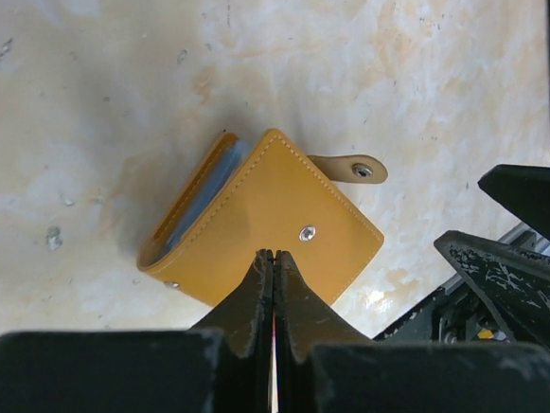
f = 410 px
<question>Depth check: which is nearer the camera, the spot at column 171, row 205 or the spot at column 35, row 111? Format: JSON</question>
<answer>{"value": "spot at column 35, row 111"}</answer>
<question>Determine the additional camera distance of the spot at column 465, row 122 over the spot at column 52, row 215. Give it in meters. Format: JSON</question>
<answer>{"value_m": 0.172}</answer>
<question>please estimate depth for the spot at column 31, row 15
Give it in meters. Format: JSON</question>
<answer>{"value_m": 0.130}</answer>
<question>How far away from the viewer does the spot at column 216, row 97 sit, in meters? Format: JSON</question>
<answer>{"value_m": 0.179}</answer>
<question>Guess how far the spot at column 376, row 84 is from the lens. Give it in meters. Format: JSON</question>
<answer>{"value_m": 0.243}</answer>
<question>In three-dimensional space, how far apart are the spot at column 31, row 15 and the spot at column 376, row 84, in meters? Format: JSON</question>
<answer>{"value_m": 0.179}</answer>
